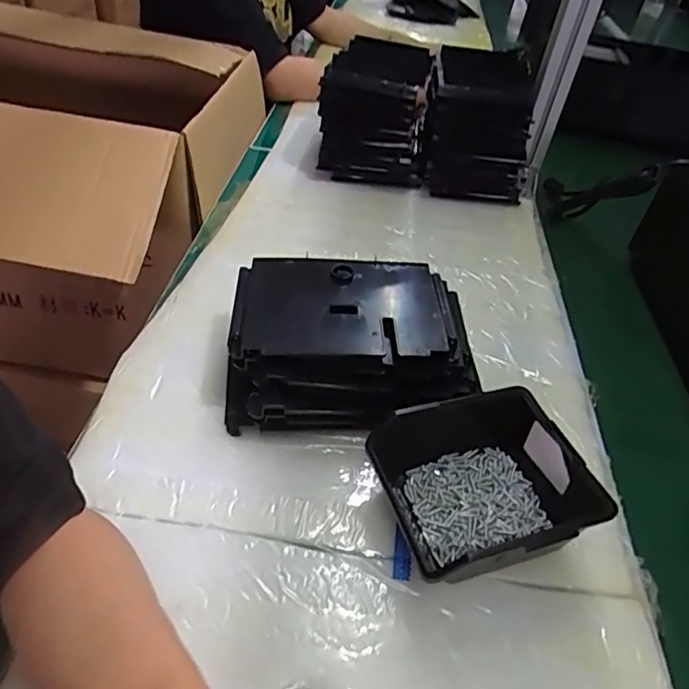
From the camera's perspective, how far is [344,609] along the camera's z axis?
37.3cm

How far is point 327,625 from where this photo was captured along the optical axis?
365 mm

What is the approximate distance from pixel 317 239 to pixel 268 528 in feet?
1.264

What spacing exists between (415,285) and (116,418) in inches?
11.06

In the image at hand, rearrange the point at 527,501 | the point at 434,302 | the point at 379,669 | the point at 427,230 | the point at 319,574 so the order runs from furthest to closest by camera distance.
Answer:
the point at 427,230 → the point at 434,302 → the point at 527,501 → the point at 319,574 → the point at 379,669

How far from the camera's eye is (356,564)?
15.59 inches

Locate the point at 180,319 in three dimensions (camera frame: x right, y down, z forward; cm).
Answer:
(-16.4, -2.5, 57.8)

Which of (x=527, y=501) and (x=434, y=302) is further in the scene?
(x=434, y=302)

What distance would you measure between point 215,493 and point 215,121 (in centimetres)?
77.8

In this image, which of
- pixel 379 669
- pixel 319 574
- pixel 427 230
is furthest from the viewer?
pixel 427 230

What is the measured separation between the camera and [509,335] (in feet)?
1.958

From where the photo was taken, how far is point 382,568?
0.396m

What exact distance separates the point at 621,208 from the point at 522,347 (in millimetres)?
288

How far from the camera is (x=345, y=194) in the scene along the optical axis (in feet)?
2.595

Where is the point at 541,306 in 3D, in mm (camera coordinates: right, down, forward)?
(215, -42, 632)

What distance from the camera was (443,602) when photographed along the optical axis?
1.253 feet

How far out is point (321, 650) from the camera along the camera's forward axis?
14.03 inches

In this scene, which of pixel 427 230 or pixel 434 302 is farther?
pixel 427 230

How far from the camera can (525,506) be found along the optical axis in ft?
1.393

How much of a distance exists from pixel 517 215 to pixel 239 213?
0.376 metres

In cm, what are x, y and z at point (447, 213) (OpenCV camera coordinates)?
(14.1, -18.0, 79.2)

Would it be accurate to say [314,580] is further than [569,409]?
No

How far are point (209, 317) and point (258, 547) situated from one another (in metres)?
0.252
